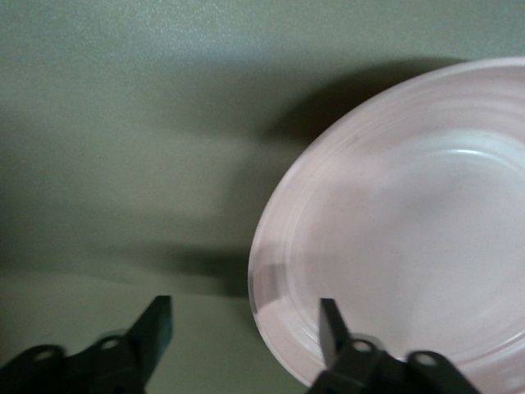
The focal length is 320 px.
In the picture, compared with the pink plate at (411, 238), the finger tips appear lower.
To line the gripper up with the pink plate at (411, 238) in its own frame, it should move 89 millimetres to the right and 41 millimetres up.
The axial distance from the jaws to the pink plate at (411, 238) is 10 millimetres.
